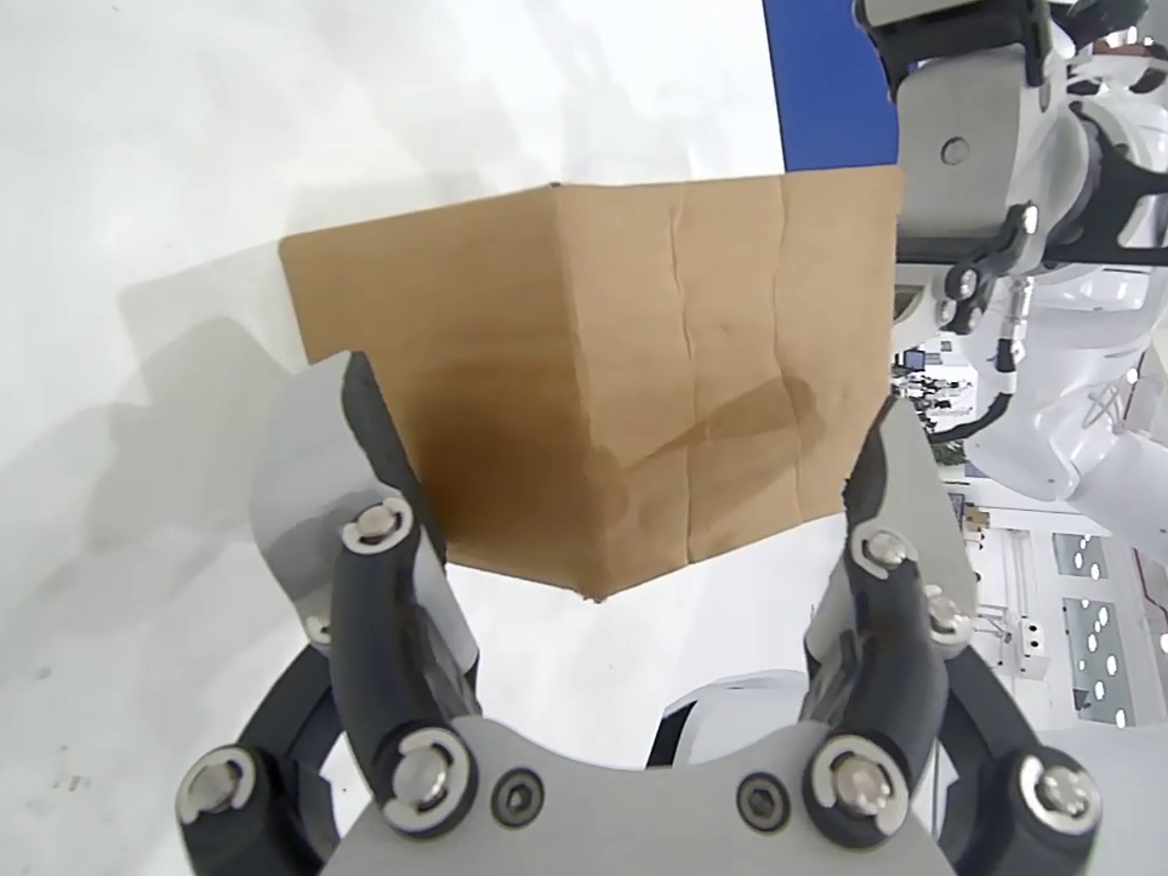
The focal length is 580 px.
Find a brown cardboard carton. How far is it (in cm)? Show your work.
Pixel: (625, 382)
Opposite edges: (588, 185), (612, 592)
Size in the image = √((612 − 588)² + (592 − 185)²) = 408 px
Actual size ≈ 7.6 cm
Distance = focal length × actual size ÷ size in the image = 580 × 7.6 ÷ 408 = 10.8 cm
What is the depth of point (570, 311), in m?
0.101
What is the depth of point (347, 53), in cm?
15.0
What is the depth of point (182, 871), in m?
0.116
